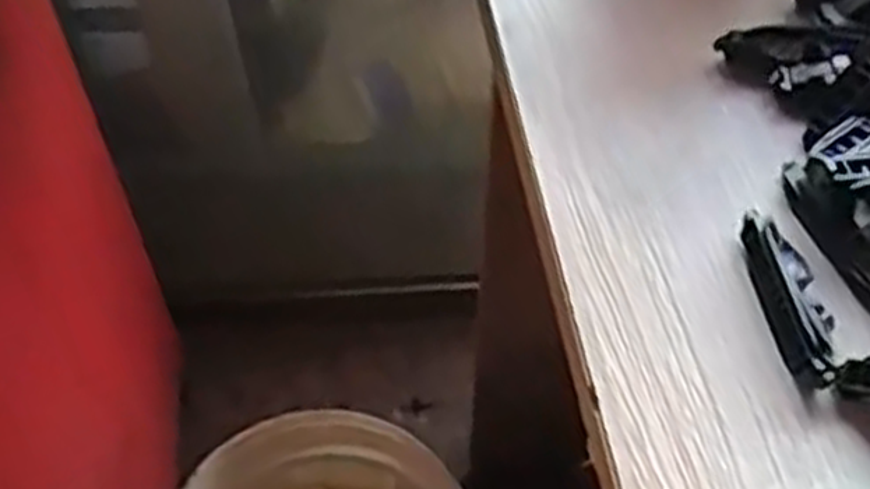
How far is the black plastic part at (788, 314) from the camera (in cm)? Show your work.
Edge pixels: (753, 211), (828, 389)
True size ~ 7.8 cm
Size in the image = sqrt((828 - 753)**2 + (389 - 211)**2) = 193 px
Focal length ~ 1090 px
Distance = focal length * true size / size in the image = 1090 * 7.8 / 193 = 44.1 cm
